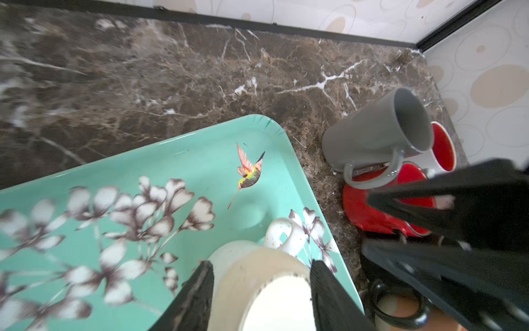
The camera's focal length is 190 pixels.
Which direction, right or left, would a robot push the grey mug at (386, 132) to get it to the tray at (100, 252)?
Left

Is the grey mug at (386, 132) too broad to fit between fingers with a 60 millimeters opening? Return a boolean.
True

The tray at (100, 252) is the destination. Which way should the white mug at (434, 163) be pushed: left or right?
Left

